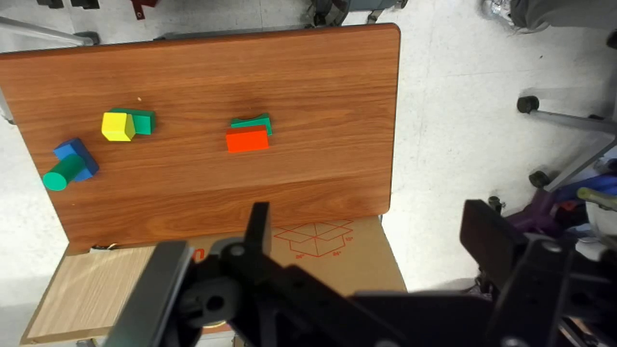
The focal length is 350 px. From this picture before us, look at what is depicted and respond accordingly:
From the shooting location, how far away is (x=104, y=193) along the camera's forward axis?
0.597m

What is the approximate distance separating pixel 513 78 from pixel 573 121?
283 millimetres

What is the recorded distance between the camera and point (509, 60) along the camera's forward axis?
136.8 centimetres

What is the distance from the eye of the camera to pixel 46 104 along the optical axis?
0.520 m

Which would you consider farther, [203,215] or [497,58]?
[497,58]

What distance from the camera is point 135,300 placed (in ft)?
0.296

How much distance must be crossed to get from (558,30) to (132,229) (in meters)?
1.577

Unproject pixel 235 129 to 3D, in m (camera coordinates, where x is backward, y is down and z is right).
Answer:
(-0.527, -0.068, -0.109)

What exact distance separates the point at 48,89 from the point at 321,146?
41.2cm

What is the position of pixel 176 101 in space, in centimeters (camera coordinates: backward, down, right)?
(-53.9, -11.2, -20.1)

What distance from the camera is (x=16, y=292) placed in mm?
1560

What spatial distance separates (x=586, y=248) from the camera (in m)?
1.547

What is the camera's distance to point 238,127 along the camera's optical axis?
0.530m

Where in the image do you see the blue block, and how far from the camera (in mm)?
(77, 150), 534 mm

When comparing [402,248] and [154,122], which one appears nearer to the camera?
[154,122]

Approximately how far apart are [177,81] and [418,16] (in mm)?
1032

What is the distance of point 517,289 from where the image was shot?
3.49 inches

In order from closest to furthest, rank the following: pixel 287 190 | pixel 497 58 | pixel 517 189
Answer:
1. pixel 287 190
2. pixel 497 58
3. pixel 517 189

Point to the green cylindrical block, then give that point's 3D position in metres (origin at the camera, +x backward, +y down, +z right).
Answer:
(64, 172), at (-0.485, -0.004, -0.334)
